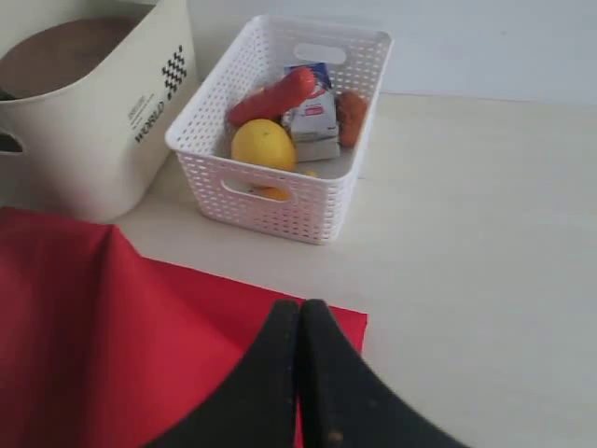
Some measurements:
Input: Should the red cloth at (118,340) be slid right or left to be centred horizontally, assuming the camera doesn't move?
Output: right
Input: What is the camera-frame offset (left/right, up/down, forward/back) of the white basket at (270,44) relative to the lemon at (262,144)? Use centimeters. Count right and down and forward as positive.
Output: 0.2, -11.9, 9.7
Input: To reach the red cloth at (118,340), which is stationary, would the white basket at (270,44) move closer to the camera or farther from the camera?
Output: closer
Input: In this image, would the red sausage be right or left of the red cloth at (118,340)?
Output: right
Input: Which direction on screen, down or up, brings the red sausage to the red cloth at (118,340)?
Output: down
Input: Do you think the red sausage is narrow enough for the gripper fingers if they open to 4 centimeters?
Output: Yes.
